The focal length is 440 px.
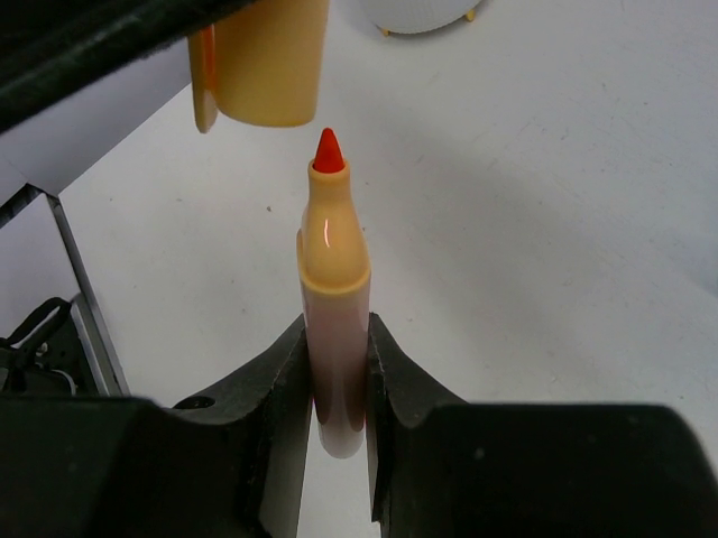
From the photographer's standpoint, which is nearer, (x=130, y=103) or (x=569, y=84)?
(x=569, y=84)

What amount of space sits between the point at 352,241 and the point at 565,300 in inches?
10.71

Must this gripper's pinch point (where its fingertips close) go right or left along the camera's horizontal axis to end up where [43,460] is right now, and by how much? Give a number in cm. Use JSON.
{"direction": "left", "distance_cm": 1.7}

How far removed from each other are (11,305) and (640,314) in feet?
2.070

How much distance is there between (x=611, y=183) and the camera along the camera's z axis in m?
0.334

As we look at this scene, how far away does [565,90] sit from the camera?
377 mm

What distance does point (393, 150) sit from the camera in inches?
16.24

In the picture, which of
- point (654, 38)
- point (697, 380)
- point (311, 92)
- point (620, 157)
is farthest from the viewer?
point (654, 38)

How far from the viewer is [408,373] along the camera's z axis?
0.304 ft

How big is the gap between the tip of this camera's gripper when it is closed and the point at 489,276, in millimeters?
218

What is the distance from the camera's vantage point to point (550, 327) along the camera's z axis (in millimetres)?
311

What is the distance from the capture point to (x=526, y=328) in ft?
1.035

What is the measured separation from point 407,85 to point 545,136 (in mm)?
148

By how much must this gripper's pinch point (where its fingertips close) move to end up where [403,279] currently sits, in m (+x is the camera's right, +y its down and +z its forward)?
(0.042, -0.013, 0.211)

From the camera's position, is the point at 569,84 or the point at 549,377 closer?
the point at 549,377

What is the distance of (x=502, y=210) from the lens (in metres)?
0.355

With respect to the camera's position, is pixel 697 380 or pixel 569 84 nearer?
pixel 697 380

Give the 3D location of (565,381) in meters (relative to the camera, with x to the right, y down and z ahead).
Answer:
(0.139, 0.072, 0.295)

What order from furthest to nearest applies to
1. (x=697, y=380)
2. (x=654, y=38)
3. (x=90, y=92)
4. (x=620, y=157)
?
1. (x=90, y=92)
2. (x=654, y=38)
3. (x=620, y=157)
4. (x=697, y=380)

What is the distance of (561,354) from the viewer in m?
0.302

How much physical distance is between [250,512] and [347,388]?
0.056m

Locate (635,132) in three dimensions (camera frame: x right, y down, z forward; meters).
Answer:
(0.218, -0.113, 0.343)

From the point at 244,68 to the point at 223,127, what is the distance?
1.607 feet

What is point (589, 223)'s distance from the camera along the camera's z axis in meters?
0.329

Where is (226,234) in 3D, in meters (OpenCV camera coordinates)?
(-0.134, -0.041, 0.441)

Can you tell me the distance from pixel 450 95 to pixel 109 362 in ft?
1.379

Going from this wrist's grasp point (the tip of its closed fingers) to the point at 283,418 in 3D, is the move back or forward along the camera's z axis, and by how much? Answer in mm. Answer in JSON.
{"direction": "back", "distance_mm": 76}
